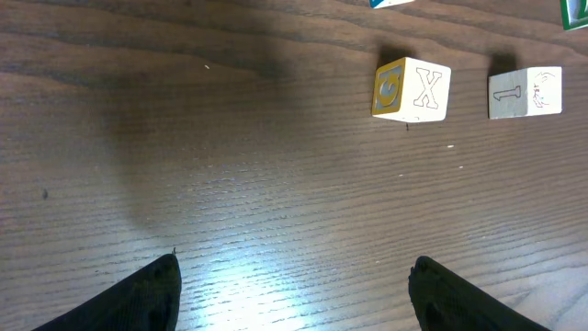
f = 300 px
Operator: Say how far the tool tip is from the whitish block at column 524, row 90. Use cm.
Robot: about 19.1 centimeters
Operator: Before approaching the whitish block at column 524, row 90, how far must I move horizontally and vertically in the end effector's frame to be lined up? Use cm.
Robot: 14.6 centimeters to the right, 3.3 centimeters up
